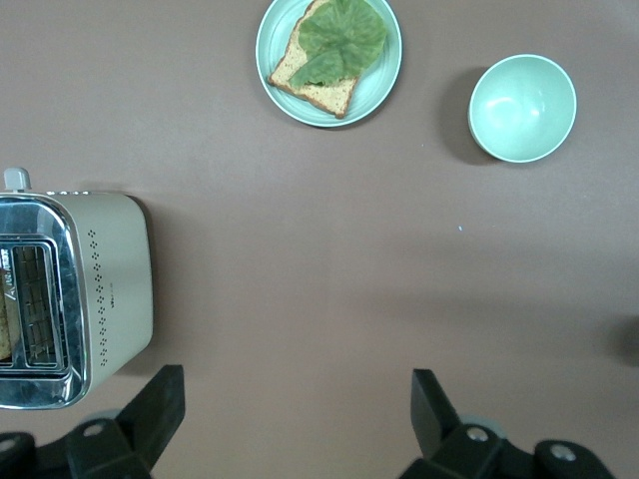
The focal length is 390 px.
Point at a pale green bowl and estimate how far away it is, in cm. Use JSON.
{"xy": [522, 107], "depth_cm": 53.2}
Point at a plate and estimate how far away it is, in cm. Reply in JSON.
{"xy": [275, 31], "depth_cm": 53.5}
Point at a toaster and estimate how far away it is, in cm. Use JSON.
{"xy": [112, 289], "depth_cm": 48.0}
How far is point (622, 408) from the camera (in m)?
0.60
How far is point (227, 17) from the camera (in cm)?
54.5
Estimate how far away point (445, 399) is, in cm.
12.7
